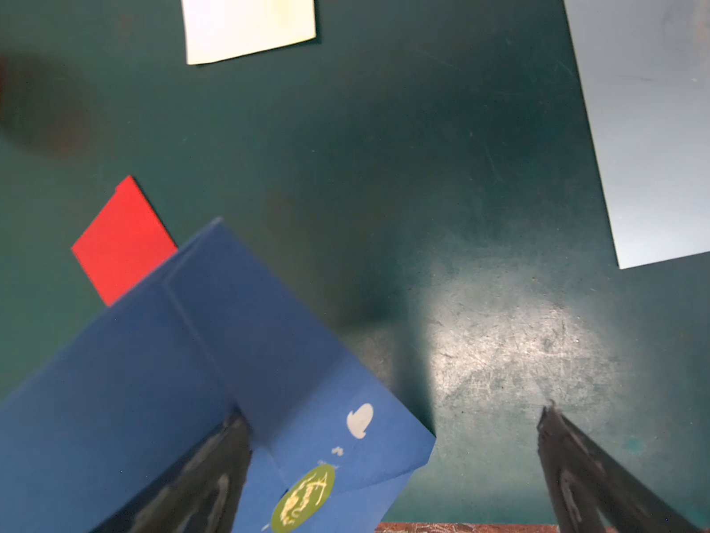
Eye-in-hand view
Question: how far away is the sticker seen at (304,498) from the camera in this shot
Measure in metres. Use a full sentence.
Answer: The sticker seen at (304,498) sits 0.133 m from the camera.

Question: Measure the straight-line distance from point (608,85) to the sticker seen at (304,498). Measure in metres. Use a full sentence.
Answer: In the real scene, point (608,85) and the sticker seen at (304,498) are separated by 0.247 m, point to point.

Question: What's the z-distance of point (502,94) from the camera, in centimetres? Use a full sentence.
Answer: The range from the camera to point (502,94) is 16.9 cm.

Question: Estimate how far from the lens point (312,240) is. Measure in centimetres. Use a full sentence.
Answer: Relative to the camera, point (312,240) sits at a depth of 23.4 cm.

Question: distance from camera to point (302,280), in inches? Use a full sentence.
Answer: The range from the camera to point (302,280) is 9.6 in.

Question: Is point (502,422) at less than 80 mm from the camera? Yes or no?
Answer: No.

